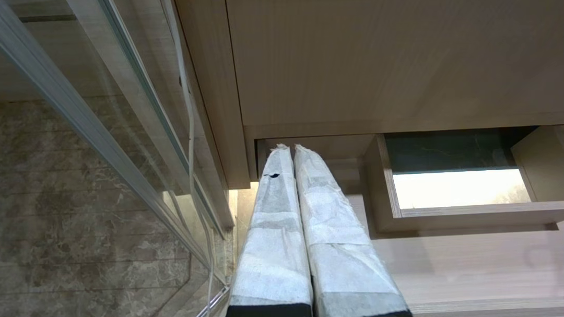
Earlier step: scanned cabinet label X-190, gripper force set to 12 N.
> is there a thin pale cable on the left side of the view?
Yes, there is.
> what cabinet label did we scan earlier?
The scanned cabinet label was X-190.
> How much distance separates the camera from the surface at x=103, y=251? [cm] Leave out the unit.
87.5
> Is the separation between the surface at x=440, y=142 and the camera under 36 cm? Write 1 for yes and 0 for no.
0
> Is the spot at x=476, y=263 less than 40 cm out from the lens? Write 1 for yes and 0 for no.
0
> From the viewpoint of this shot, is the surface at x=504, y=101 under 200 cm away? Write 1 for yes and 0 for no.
1
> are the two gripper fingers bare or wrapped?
They're wrapped in a white covering.
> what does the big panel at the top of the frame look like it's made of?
Wood or wood-look laminate
